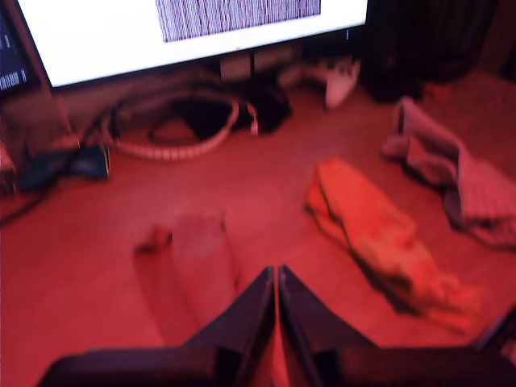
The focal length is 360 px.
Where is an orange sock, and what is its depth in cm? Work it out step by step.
Position in the image: (351, 210)
Endpoints: (313, 176), (471, 316)
Size in the image = √((471 - 313)² + (316 - 176)²) = 211 px
Physical size ≈ 22.5 cm
Distance from the camera = focal length × physical size / size in the image = 360 × 22.5 / 211 = 38.4 cm
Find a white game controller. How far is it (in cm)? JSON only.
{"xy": [339, 74], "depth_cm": 64.8}
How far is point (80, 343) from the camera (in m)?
0.316
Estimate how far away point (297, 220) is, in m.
0.421
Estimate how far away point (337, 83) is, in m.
0.639
